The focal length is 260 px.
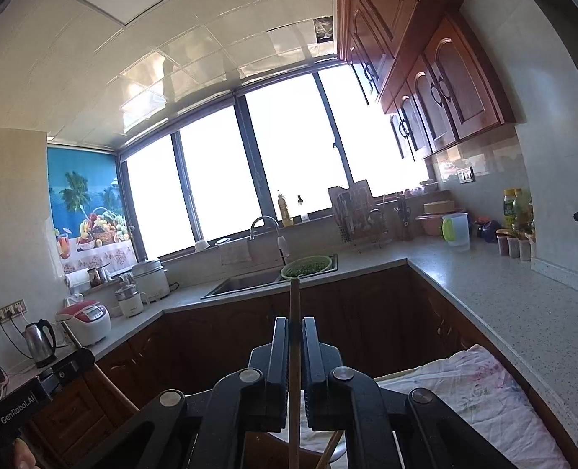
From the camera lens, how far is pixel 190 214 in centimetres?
209.0

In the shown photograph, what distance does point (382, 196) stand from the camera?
1.76m

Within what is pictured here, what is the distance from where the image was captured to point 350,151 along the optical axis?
6.034 feet

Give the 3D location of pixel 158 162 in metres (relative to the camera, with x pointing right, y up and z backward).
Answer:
(-1.198, 0.684, -2.110)

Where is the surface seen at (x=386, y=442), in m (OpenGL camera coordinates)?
(0.024, -0.050, -0.044)

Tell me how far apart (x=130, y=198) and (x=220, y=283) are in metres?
1.35

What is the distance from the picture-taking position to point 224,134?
6.550 feet

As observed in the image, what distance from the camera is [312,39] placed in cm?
143.1

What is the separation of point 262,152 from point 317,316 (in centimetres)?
131.7

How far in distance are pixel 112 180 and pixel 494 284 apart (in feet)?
9.08

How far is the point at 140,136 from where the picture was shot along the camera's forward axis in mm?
2072

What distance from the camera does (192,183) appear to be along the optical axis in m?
2.09

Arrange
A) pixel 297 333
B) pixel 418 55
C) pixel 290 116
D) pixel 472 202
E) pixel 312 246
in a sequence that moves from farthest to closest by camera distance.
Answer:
pixel 290 116
pixel 312 246
pixel 472 202
pixel 418 55
pixel 297 333

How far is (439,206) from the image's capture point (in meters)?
1.39

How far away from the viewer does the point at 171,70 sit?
1330mm

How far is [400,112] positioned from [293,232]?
1.05 m

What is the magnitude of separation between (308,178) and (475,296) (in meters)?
1.51

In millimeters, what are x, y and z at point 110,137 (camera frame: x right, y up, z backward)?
(-1633, 942, -1840)

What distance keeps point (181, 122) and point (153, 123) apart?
0.32 meters

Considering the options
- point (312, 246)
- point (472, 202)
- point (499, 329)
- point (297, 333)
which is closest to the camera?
point (297, 333)

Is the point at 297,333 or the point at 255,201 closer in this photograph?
the point at 297,333

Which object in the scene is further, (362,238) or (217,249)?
(217,249)
